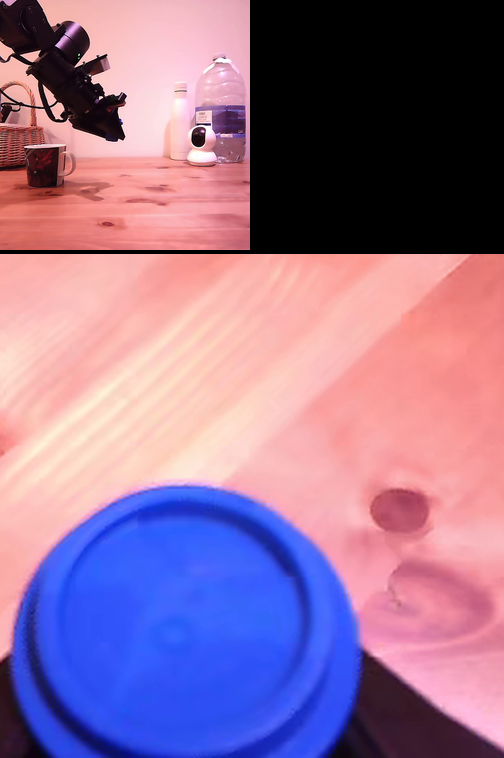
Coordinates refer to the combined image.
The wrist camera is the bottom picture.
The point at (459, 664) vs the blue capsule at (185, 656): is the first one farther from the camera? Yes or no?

yes

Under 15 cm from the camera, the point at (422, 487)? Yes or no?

no

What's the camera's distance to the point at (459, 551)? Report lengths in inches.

about 9.6 in

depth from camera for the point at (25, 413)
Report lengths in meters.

about 0.242 m

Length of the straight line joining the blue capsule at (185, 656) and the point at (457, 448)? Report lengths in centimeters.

about 18.3 cm

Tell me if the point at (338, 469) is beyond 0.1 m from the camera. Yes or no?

yes

